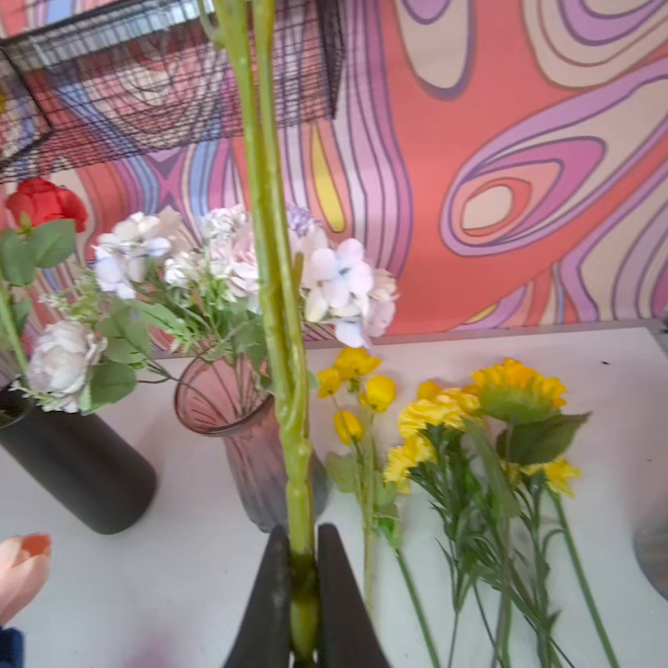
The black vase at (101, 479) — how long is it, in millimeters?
220 millimeters
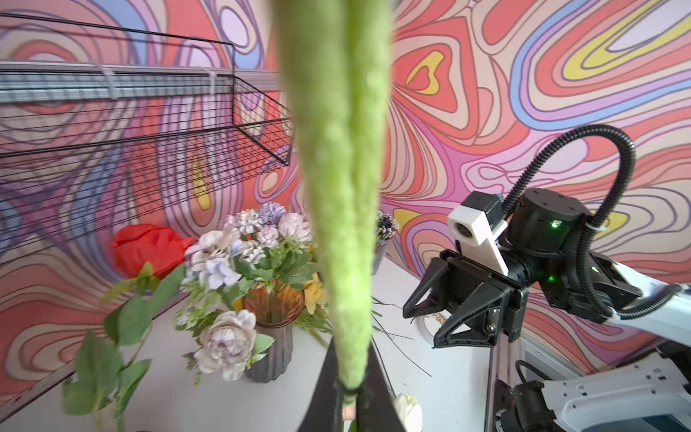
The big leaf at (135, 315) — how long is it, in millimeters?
48 millimeters
